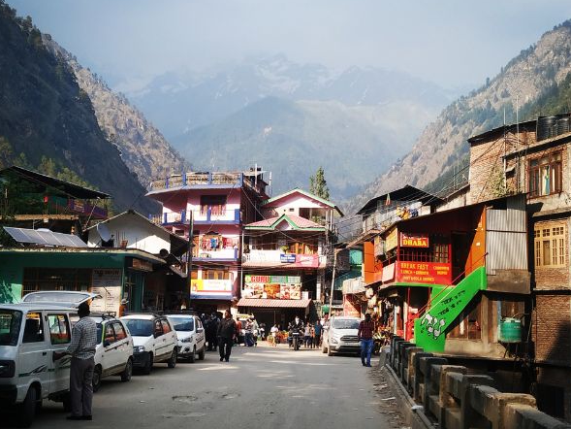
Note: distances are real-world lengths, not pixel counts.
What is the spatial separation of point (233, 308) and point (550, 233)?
3016 cm

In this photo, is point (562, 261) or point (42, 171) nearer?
point (562, 261)

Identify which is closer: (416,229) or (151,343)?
(151,343)

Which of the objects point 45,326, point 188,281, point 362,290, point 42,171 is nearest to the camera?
point 45,326

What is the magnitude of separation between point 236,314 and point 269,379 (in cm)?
3596

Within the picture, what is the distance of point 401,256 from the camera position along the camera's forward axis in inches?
1301

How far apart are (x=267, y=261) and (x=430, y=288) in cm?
2250

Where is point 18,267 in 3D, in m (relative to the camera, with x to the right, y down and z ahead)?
(-13.18, 2.61, 34.86)

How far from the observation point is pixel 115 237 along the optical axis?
1982 inches

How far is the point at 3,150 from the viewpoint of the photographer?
7591 centimetres

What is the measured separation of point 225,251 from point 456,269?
84.6ft

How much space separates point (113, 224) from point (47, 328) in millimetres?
39389

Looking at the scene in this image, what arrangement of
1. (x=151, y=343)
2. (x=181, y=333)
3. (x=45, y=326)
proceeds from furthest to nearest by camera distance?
1. (x=181, y=333)
2. (x=151, y=343)
3. (x=45, y=326)

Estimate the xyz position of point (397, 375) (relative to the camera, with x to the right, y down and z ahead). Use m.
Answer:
(2.83, 4.05, 17.65)

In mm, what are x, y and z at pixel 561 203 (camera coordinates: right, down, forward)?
(11924, -480, 30128)

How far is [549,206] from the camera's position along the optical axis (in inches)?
1215

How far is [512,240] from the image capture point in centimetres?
3095

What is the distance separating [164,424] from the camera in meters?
11.0

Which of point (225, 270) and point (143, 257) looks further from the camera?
point (225, 270)

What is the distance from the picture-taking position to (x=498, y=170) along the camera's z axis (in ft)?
113

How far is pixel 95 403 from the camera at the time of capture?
13.5 metres

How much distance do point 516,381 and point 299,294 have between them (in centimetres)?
2444

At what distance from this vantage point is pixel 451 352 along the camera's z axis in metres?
31.0
